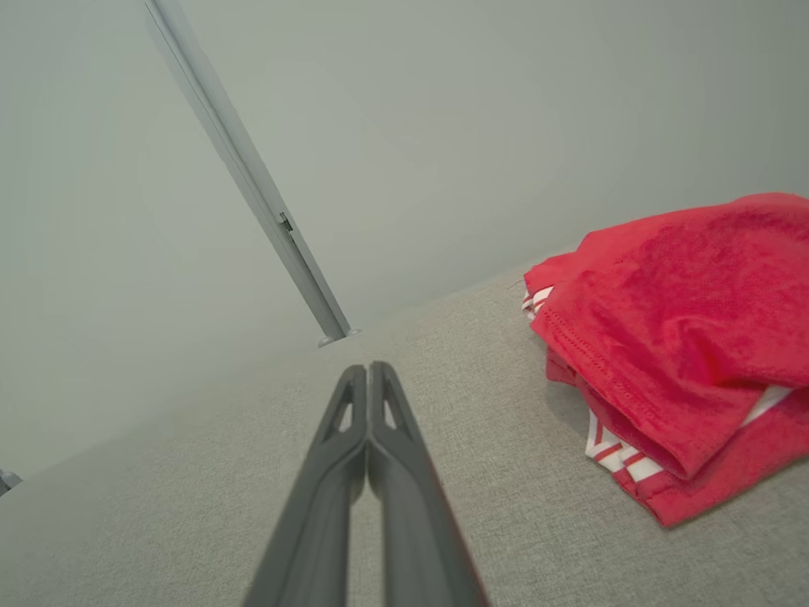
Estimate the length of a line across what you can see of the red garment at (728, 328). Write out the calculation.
Physical span ≈ 14.9 cm
Edges: (670, 213), (796, 460)
Apparent span = √((796 − 670)² + (460 − 213)²) = 277 px
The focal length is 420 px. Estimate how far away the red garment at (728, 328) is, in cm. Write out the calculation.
Distance = focal length × physical span / apparent span = 420 × 14.9 / 277 = 22.6 cm
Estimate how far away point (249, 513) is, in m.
0.32
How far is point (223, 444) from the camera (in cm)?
42.3
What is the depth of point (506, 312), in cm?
41.0
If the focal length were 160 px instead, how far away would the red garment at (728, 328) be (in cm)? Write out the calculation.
Distance = focal length × physical span / apparent span = 160 × 14.9 / 277 = 8.6 cm
